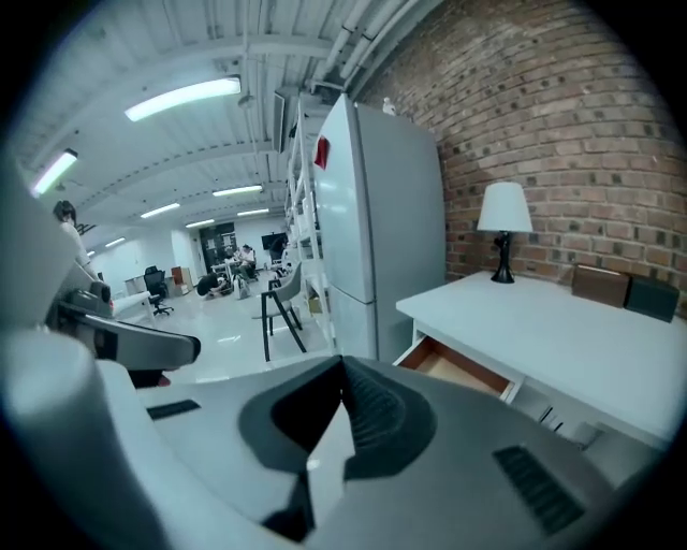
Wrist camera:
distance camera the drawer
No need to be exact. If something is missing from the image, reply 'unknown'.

Along the camera's viewing axis, the drawer is 42 centimeters out.

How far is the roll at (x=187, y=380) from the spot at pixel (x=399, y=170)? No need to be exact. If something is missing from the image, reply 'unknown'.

unknown

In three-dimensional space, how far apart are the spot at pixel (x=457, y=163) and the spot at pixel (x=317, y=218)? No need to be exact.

The straight-line distance between the spot at pixel (x=457, y=163) and the spot at pixel (x=317, y=218) is 91 centimeters.

